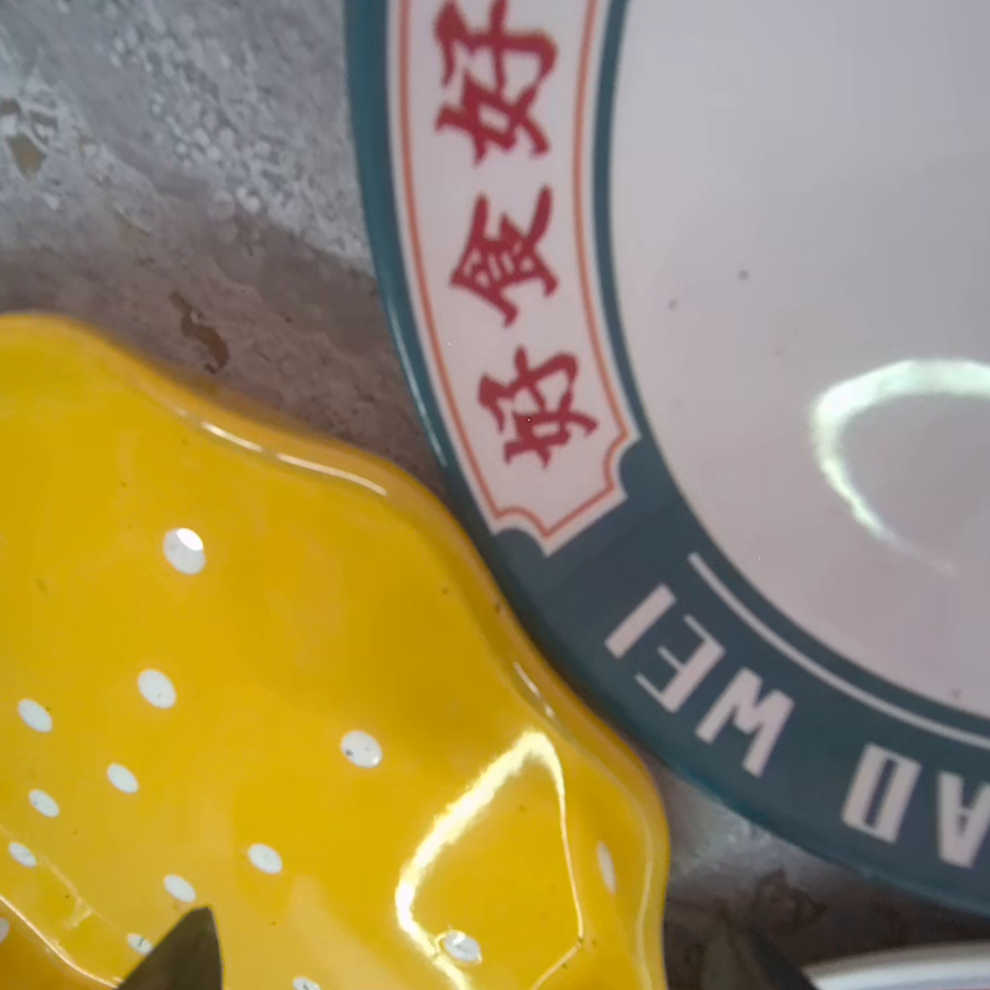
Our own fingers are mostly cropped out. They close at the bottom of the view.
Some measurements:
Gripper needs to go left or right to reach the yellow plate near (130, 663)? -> left
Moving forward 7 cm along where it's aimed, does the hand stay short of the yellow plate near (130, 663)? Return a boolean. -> false
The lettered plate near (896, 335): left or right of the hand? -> right
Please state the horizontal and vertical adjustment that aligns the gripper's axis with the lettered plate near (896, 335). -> right by 48 mm / up by 77 mm
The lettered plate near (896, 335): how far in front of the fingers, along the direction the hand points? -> 15 mm
